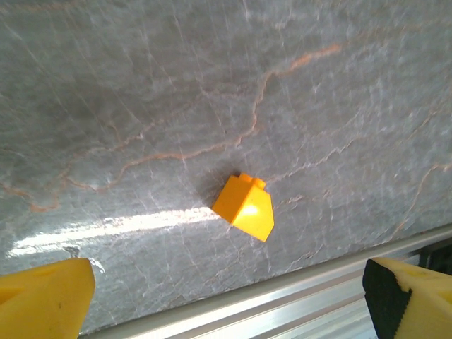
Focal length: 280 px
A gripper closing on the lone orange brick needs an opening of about 4.1 cm.
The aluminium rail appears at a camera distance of 24.9 cm.
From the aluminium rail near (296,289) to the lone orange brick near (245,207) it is 12.5 cm.
